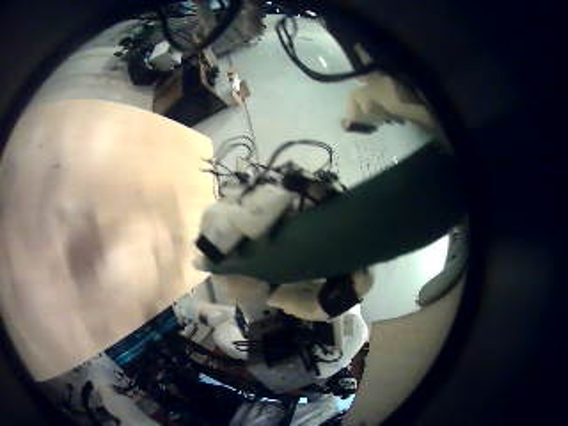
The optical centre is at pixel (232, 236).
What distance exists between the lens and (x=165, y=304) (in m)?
0.413

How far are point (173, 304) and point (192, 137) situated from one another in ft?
2.574

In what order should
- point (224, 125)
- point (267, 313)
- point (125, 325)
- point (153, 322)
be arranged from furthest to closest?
point (224, 125) > point (153, 322) > point (125, 325) > point (267, 313)

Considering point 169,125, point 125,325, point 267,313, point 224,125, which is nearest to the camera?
point 267,313

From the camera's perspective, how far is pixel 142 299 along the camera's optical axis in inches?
13.47

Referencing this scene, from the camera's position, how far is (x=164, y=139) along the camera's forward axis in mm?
419

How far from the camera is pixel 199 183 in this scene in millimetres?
611

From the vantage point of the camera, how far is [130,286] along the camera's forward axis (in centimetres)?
31.5

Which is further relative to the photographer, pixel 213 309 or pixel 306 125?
pixel 306 125

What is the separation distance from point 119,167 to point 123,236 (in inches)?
8.20

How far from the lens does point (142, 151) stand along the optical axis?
350 millimetres

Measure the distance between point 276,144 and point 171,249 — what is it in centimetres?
110.4

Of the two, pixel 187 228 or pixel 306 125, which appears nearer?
pixel 187 228

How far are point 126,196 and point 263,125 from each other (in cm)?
119.3

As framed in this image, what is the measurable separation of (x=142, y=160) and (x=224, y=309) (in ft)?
1.940

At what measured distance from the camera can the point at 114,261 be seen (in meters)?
0.283

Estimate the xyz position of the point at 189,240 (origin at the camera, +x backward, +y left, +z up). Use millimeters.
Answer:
(-540, 178, -19)

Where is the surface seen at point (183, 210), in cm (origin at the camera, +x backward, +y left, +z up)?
(-52.1, 19.6, 10.6)

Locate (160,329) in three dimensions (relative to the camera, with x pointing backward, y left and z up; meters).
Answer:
(-0.419, 0.282, -0.372)

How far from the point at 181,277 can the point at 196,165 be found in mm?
517

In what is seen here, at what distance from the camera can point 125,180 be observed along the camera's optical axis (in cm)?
31.0

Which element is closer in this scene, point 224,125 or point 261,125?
point 261,125

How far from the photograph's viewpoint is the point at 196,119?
1.107m
